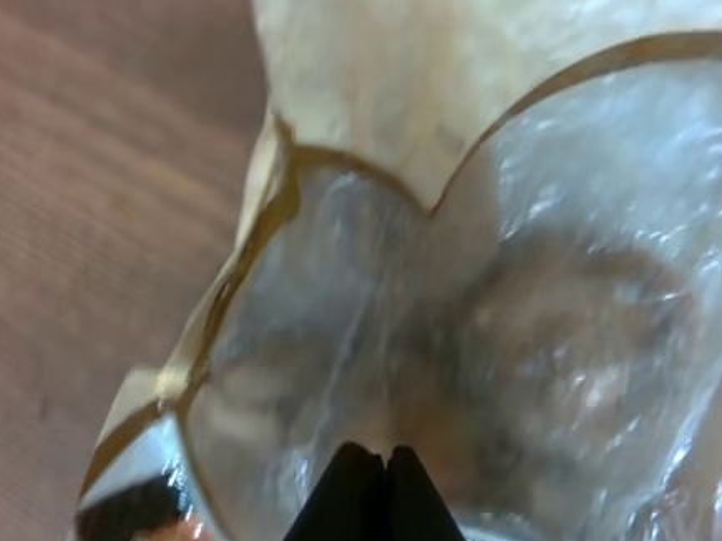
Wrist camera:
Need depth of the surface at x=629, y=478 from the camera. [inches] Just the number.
5

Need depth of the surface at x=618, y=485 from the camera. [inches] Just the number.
5

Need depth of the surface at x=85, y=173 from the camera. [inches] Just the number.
5

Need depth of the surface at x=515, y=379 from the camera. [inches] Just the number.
5

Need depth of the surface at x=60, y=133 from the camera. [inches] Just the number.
5

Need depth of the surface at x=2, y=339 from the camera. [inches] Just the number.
6

